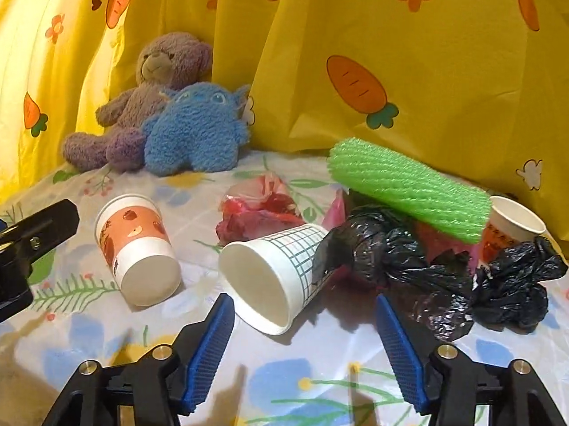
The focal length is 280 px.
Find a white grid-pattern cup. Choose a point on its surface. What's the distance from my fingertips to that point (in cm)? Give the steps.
Where the fingertips would meet: pixel (305, 307), depth ≈ 12.9 cm
White grid-pattern cup: pixel (276, 277), depth ≈ 15.8 cm
Forward = object depth - fingertip depth = 15.8 - 12.9 = 2.9 cm
Right of the fingertips ≈ -1.6 cm
Down from the fingertips ≈ -1.0 cm
Straight-line distance = √(forward² + right² + down²) = √(2.9² + (-1.6)² + (-1.0)²) = 3.5 cm
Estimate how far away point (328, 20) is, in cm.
37.0
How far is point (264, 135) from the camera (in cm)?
46.5
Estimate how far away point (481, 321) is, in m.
0.20
